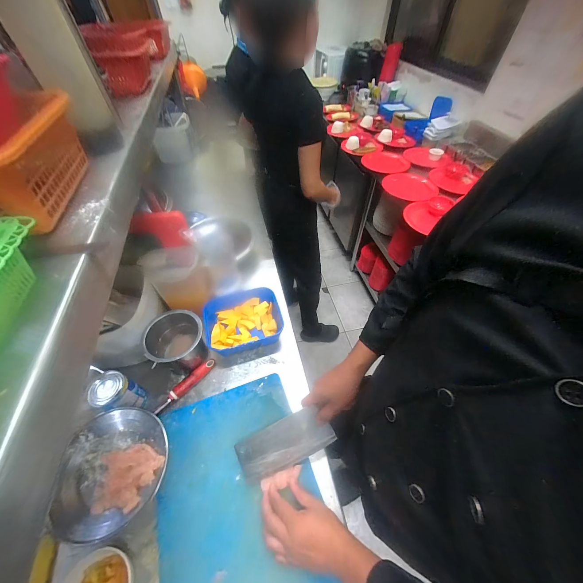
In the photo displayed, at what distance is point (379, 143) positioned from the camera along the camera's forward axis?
136.5 cm

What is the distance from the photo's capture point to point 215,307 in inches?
28.55

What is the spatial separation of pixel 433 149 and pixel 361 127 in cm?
48.8

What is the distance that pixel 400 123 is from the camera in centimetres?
145.6

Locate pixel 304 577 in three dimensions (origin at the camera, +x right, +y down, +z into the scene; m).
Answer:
(0.021, 0.474, 0.408)

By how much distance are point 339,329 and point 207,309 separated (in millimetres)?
1101

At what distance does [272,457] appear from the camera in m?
0.489

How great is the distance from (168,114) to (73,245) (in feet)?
4.859

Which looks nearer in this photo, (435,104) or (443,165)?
(443,165)

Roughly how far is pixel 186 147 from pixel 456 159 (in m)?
1.380

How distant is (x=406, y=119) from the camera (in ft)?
4.787

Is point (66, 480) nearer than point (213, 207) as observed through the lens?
Yes

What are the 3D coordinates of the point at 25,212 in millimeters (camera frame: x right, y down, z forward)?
(-275, -81, 256)

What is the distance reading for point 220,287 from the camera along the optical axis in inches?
28.33

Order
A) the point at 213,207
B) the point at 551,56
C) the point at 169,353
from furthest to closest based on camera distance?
the point at 213,207 > the point at 551,56 > the point at 169,353

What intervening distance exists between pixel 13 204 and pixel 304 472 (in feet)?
1.938

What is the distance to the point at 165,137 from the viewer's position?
122.4cm

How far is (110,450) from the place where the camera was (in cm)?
49.0

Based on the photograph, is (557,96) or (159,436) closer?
(159,436)

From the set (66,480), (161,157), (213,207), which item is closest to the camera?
(66,480)

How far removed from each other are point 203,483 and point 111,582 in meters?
0.174

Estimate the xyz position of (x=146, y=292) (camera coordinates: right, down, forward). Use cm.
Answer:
(-33.5, 0.2, 57.1)

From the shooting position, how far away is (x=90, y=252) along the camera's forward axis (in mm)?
271
